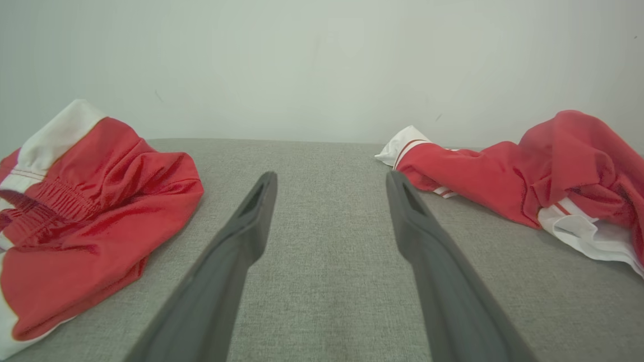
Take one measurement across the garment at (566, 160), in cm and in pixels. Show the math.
Actual span ≈ 12.4 cm
Edge pixels: (535, 227), (588, 115)
Span in the image = √((588 − 535)² + (227 − 115)²) = 124 px
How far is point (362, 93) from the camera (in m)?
0.56
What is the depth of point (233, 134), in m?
0.60
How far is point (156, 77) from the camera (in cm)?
53.6
